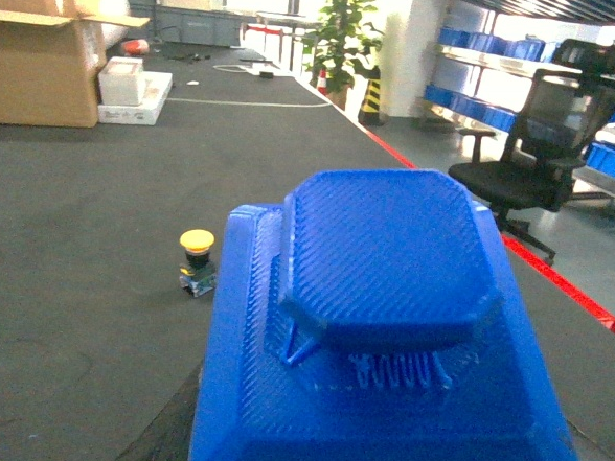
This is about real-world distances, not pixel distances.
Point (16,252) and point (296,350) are 0.647 meters apart.
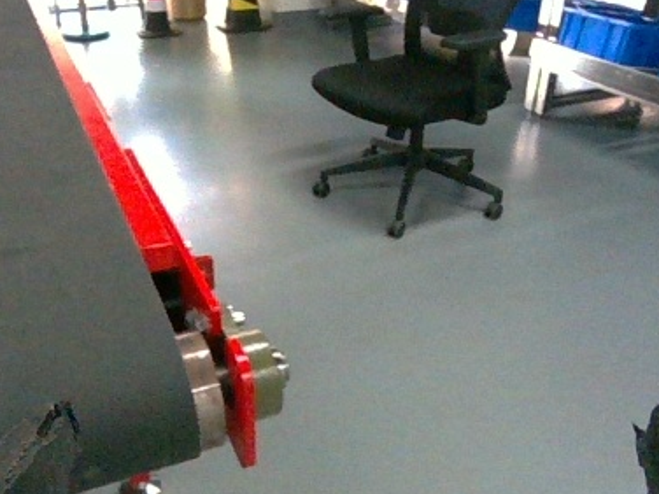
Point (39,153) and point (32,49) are 0.439 meters apart.
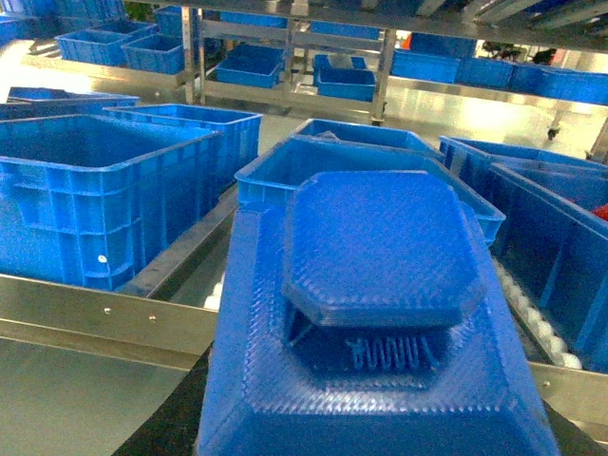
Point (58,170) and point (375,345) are 0.452 meters apart.
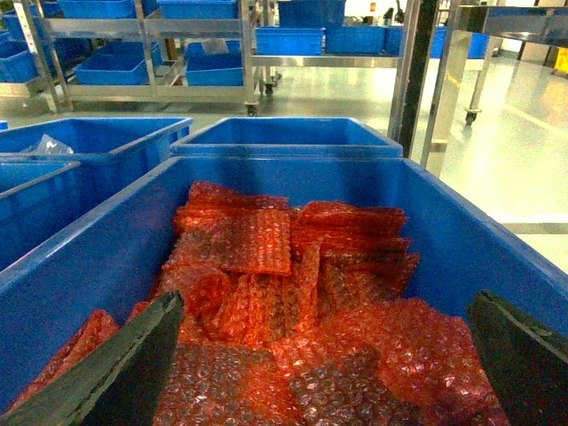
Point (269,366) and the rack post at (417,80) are 0.675 meters apart.
